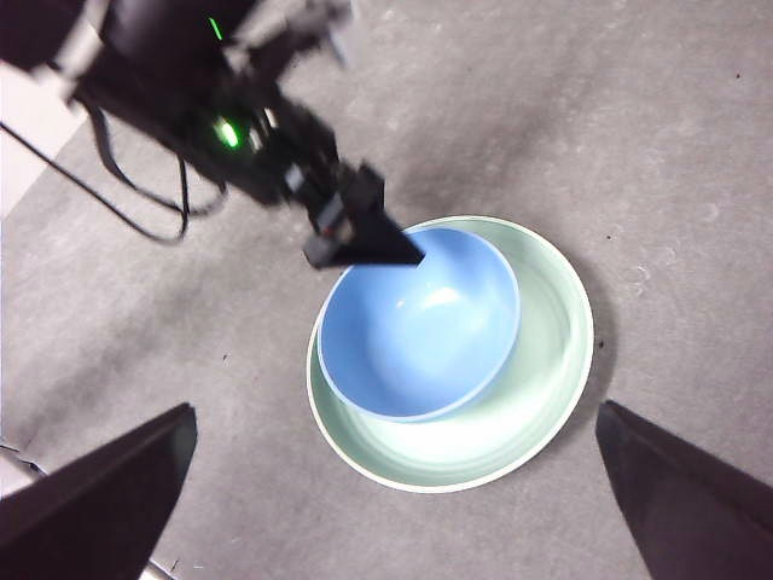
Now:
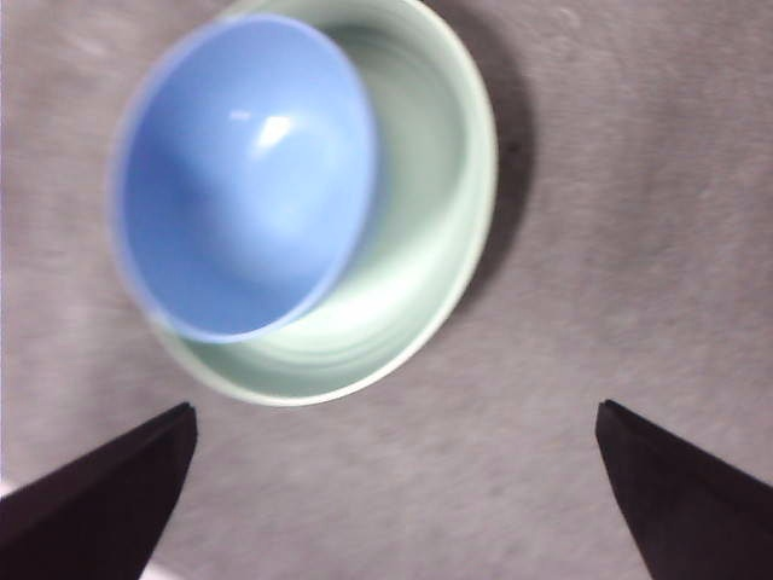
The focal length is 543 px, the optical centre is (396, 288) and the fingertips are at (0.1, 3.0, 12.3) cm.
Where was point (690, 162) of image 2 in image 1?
[726, 375]
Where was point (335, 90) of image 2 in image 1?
[496, 284]
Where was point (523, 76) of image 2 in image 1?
[611, 301]
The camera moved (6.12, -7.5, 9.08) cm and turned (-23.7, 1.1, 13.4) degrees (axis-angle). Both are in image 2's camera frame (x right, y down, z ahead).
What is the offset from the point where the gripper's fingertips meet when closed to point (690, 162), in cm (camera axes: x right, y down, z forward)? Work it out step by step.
In image 1: (726, 375)
Lens distortion: small
Corrected for the turn = (726, 375) rotated by (23.7, -1.1, -13.4) degrees = (712, 66)
Parallax in y = 66 - 162 = -96 px
Pixels from centre = 66 - 288 = -222 px
Depth = (focal length * move down - pixels from centre * move ahead) / parallax = (543 * (-7.5) - (-222) * 9.08) / (-96) = (-4072.5 - (-2015.76)) / (-96) = -2056.74 / (-96) = 21.4 cm
Right of the camera = (x - centre x) * depth / focal length = (690 - 396) * 21.4 / 543 = 11.6 cm
Down from the camera = (y - centre y) * depth / focal length = (162 - 288) * 21.4 / 543 = -5.0 cm
From the fingertips = (right, down, depth) - fingertips = (11.6, -5.0, 21.4) - (0.1, 3.0, 12.3) = (11.5, -8.0, 9.1) cm
Would the fingertips close on that exact spot? no
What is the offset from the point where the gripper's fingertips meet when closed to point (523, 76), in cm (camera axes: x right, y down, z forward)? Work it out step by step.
In image 1: (611, 301)
Lens distortion: small
Corrected for the turn = (611, 301) rotated by (23.7, -1.1, -13.4) degrees = (589, 11)
Parallax in x = 589 - 523 = 66 px
Pixels from centre = 589 - 396 = 193 px
Depth = (focal length * move right - pixels from centre * move ahead) / parallax = (543 * 6.12 - 193 * 9.08) / 66 = (3323.16 - 1752.44) / 66 = 1570.72 / 66 = 23.8 cm
Right of the camera = (x - centre x) * depth / focal length = (523 - 396) * 23.8 / 543 = 5.6 cm
Down from the camera = (y - centre y) * depth / focal length = (76 - 288) * 23.8 / 543 = -9.3 cm
From the fingertips = (right, down, depth) - fingertips = (5.6, -9.3, 23.8) - (0.1, 3.0, 12.3) = (5.5, -12.3, 11.5) cm
Would the fingertips close on that exact spot? no
